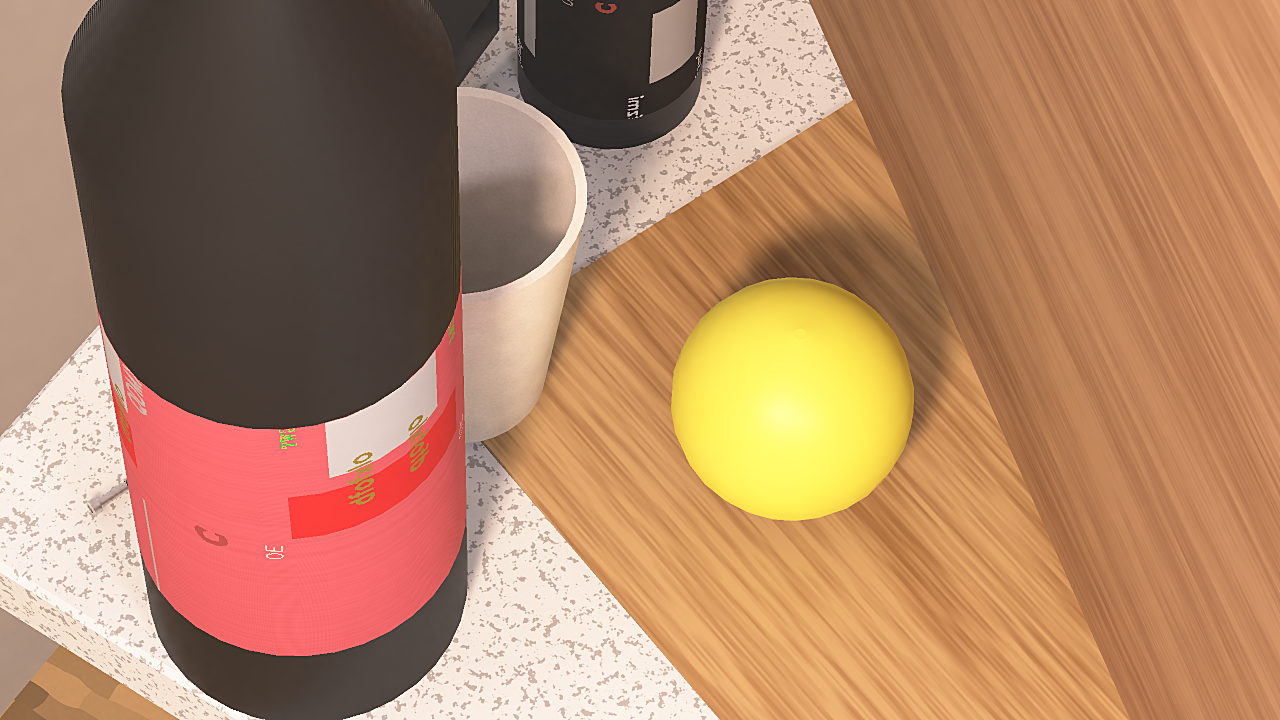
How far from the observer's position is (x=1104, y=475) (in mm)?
978

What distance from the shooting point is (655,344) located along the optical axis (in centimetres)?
107.1

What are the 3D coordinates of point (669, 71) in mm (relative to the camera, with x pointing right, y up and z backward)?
(9, 84, -1085)

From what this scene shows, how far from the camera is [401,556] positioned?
3.113ft

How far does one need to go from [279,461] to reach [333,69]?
0.128 m

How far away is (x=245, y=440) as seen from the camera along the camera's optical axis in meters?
0.879

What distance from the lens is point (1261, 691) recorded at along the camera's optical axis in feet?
2.959

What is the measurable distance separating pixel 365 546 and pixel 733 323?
0.130 m

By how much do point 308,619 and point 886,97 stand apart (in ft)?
0.816

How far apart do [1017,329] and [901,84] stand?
0.090 m

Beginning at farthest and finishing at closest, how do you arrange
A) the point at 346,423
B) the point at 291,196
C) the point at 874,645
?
1. the point at 874,645
2. the point at 346,423
3. the point at 291,196

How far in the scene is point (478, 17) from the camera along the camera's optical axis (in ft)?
3.636

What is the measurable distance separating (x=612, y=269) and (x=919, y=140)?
0.097 m

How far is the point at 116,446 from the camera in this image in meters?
1.050

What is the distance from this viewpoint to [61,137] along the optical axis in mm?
1560

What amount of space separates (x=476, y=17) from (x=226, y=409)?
269 mm

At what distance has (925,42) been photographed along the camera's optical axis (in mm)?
1033

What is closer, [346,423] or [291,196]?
[291,196]

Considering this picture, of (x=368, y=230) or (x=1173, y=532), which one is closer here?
(x=368, y=230)

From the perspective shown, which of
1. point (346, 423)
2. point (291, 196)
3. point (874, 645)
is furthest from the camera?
point (874, 645)

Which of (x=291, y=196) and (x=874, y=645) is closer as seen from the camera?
(x=291, y=196)

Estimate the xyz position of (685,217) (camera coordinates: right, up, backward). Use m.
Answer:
(0.013, 0.042, -1.095)

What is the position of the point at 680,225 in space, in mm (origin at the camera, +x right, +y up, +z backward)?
(12, 39, -1093)
